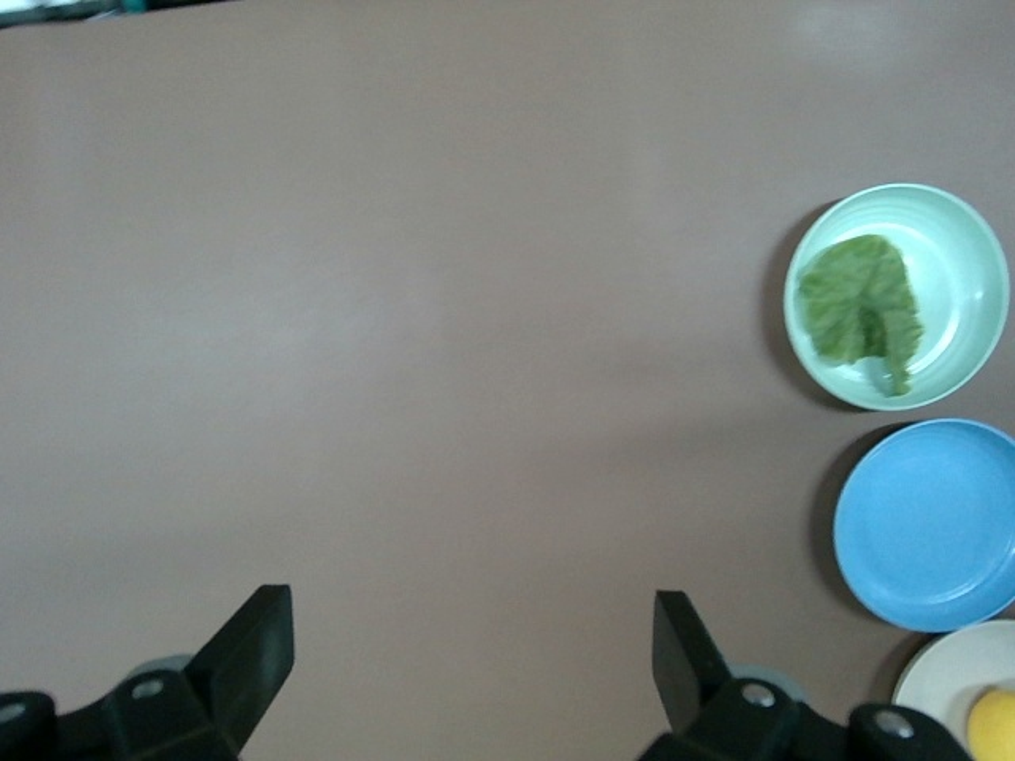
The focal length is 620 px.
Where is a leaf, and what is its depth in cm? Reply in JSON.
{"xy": [854, 289], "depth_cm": 55.0}
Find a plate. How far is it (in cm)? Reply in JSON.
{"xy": [925, 511], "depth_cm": 57.3}
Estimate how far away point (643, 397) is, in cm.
56.7
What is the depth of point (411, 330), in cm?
55.8
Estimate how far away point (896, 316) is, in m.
0.544
